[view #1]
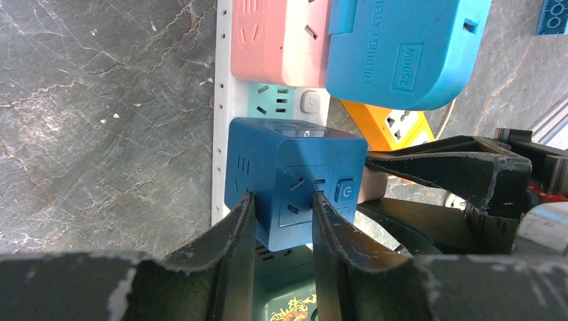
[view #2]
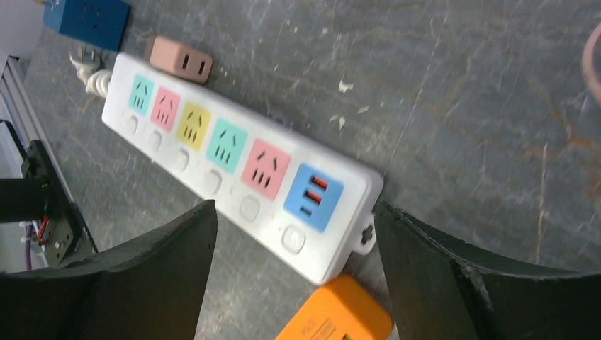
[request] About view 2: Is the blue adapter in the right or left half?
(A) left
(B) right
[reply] (A) left
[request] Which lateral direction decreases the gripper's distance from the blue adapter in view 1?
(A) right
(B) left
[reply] (A) right
